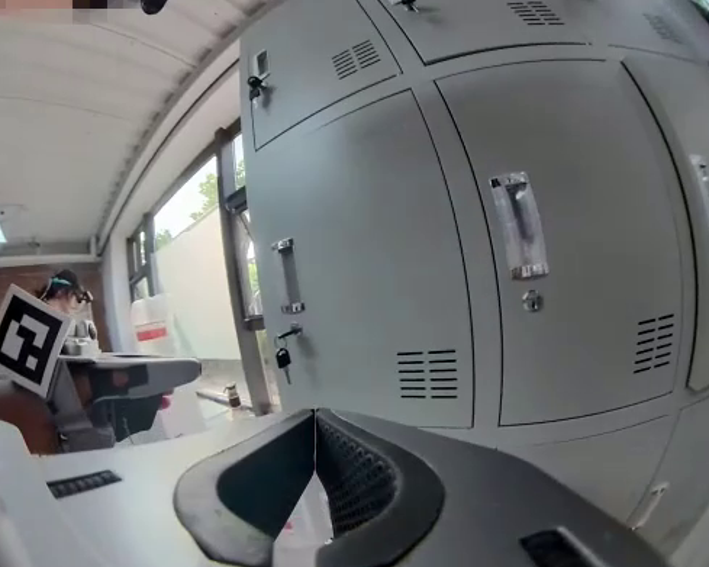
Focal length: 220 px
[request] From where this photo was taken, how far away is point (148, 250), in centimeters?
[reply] 198.5 cm.
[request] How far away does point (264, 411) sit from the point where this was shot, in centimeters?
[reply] 130.5 cm.
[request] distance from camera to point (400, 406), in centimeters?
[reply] 24.9 cm.
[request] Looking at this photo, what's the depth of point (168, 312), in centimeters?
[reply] 105.9 cm.
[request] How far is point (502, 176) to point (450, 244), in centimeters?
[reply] 9.4 cm.
